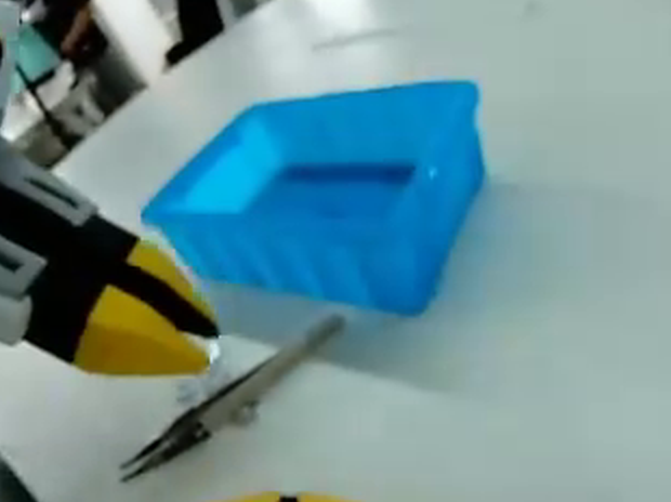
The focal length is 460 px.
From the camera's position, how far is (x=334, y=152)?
0.990 feet

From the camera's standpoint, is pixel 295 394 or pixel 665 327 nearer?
pixel 665 327

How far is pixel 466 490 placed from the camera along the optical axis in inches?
5.32

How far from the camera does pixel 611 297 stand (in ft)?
0.55

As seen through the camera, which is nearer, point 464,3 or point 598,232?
point 598,232

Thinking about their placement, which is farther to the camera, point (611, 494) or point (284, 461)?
point (284, 461)

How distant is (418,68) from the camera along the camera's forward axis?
0.40 meters

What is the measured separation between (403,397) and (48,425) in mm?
212

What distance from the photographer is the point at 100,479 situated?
184 mm

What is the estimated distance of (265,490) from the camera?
15.9cm

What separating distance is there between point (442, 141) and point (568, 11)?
1.222 ft

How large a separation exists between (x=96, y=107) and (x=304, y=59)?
219.6 centimetres

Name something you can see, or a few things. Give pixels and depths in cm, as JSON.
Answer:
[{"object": "container", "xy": [334, 256], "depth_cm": 19.3}]

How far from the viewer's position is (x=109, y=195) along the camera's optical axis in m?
0.47

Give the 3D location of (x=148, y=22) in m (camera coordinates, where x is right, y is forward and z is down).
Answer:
(-1.523, 3.296, -1.952)

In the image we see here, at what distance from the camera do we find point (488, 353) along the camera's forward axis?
0.17 m

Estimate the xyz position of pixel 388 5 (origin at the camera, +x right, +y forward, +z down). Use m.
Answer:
(0.090, 0.637, -0.380)

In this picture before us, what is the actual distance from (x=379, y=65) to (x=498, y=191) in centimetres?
25.8
